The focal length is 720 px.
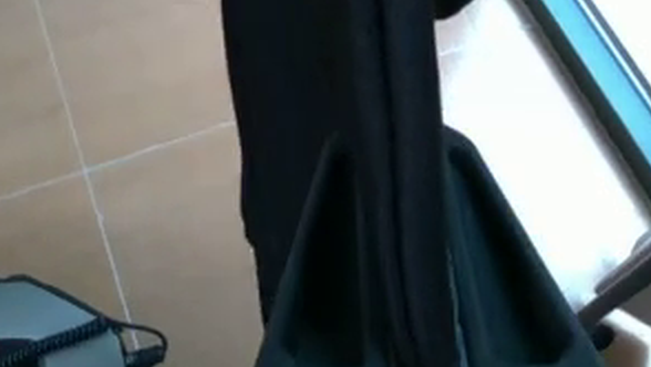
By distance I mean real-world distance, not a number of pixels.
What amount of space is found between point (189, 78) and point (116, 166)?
22.8cm

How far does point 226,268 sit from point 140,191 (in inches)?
8.62

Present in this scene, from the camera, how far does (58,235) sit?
4.132 ft

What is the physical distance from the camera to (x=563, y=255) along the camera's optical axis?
1.28 metres

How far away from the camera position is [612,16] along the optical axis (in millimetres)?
1458

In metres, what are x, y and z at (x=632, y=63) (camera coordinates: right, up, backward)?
(0.611, 0.240, -1.395)

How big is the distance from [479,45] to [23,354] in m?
1.02

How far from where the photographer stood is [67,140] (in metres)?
1.34

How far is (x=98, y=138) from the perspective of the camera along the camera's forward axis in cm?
134.3

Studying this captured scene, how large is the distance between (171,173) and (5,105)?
0.36 m

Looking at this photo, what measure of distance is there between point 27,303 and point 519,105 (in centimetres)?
95.3

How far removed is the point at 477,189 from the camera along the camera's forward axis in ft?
0.36

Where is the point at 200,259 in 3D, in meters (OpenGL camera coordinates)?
(-0.214, -0.131, -1.248)

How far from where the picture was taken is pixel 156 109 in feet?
4.51

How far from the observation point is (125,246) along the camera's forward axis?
1.25m

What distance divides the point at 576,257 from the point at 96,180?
879mm

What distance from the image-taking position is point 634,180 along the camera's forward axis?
52.76 inches

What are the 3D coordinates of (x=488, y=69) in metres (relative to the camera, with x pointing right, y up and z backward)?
(0.332, 0.232, -1.438)
